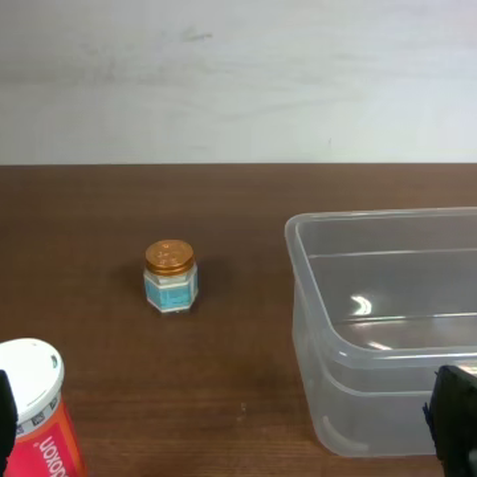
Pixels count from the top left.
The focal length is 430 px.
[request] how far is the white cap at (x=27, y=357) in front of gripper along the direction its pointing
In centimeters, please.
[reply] 5.5
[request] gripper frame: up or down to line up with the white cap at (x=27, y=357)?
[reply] down
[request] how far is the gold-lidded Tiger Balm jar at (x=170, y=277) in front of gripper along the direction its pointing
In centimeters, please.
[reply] 22.1
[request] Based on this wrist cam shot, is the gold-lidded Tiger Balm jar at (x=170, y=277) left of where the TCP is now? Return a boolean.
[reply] true
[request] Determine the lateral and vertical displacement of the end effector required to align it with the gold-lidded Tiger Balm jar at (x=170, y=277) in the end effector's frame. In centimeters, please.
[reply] 4.4 left; 10.4 down
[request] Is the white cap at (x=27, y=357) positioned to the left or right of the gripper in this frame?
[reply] left
